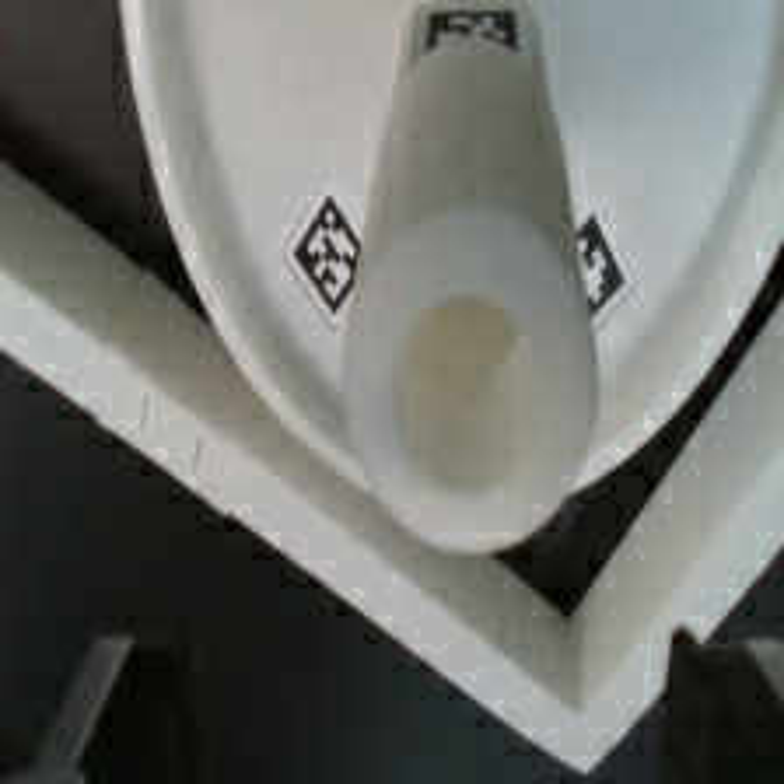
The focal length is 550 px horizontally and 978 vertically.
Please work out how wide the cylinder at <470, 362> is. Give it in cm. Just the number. 4
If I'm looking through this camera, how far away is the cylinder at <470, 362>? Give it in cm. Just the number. 12
